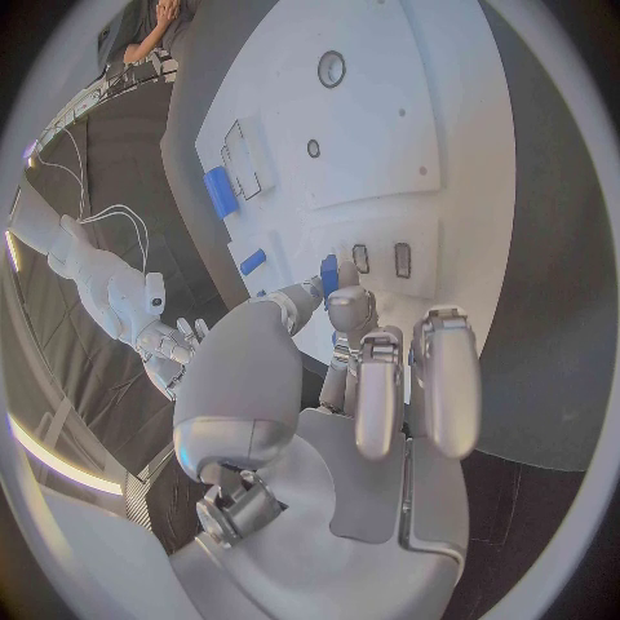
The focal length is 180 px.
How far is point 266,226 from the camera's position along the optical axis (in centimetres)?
21.2

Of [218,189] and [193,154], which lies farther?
[193,154]

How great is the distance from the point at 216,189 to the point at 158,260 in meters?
0.92

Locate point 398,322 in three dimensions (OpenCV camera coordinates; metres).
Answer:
(0.084, 0.008, 0.162)

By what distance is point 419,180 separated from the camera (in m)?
0.08

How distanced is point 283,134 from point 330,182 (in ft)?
0.19

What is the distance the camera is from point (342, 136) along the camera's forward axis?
3.83 inches

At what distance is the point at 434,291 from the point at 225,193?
0.26 metres

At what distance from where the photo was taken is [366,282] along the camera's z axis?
154 mm

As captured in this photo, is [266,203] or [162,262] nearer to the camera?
[266,203]

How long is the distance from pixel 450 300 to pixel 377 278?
62 mm

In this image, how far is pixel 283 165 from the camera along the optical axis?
145 millimetres

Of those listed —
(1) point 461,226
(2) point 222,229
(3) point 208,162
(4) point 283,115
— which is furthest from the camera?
(2) point 222,229

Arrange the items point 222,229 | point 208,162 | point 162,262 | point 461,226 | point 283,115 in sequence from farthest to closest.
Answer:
1. point 162,262
2. point 222,229
3. point 208,162
4. point 283,115
5. point 461,226

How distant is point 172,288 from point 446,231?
119.9cm

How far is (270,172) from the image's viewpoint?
157 mm

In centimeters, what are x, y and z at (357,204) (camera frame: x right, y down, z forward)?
(3.4, -6.6, 12.4)

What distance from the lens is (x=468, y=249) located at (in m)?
0.09

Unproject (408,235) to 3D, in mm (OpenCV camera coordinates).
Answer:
(66, -42, 107)

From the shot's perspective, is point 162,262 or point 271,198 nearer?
point 271,198

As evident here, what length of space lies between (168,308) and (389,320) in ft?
3.84

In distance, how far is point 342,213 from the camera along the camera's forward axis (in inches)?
5.36

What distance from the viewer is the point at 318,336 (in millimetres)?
280
